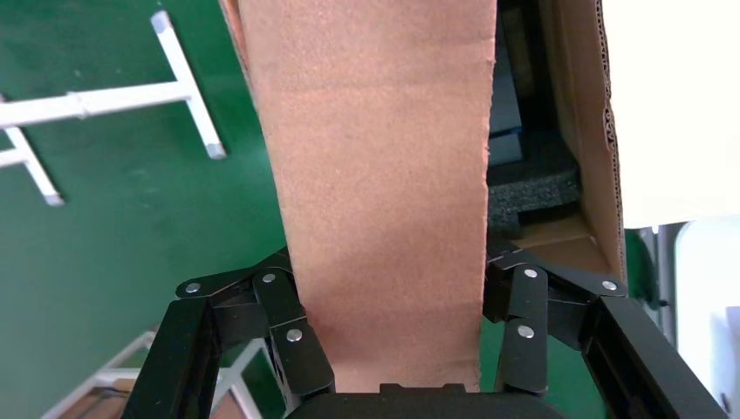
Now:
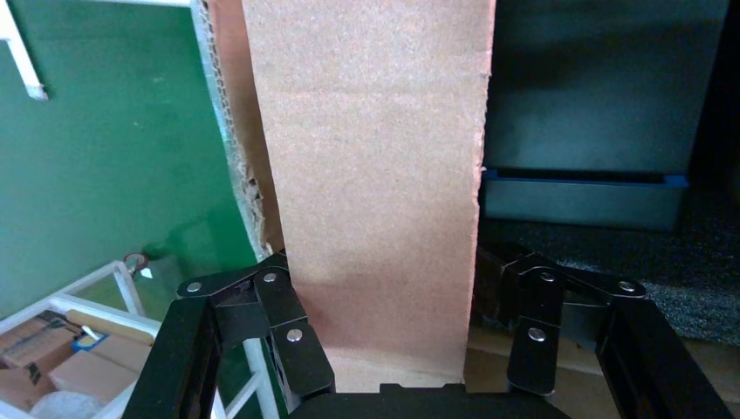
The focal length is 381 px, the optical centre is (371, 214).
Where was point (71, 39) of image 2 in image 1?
[79, 148]
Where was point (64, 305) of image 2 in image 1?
[109, 377]
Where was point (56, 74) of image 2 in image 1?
[68, 181]
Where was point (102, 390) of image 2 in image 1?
out of view
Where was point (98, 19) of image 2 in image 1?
[100, 126]
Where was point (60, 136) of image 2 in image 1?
[77, 233]
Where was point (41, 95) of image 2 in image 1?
[59, 201]
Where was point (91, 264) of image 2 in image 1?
[119, 346]
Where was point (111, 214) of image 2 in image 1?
[132, 292]
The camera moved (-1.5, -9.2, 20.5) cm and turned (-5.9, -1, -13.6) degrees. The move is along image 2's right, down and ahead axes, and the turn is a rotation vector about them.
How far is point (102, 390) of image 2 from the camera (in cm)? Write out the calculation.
Match in image 1: out of view, so can't triangulate
Depth: about 103.0 cm
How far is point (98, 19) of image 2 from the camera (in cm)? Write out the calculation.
Match in image 1: (100, 126)
Lens distortion: small
With the camera's turn undone = (100, 126) rotated by (5.9, 1, 13.6) degrees = (133, 22)
Parallax in x = 133 - 98 = 35 px
Pixels from centre = 133 - 371 = -238 px
Depth = (focal length * move right - pixels from centre * move ahead) / parallax = (381 * (-1.5) - (-238) * 20.5) / 35 = (-571.5 - (-4879)) / 35 = 4307.5 / 35 = 123.1 cm
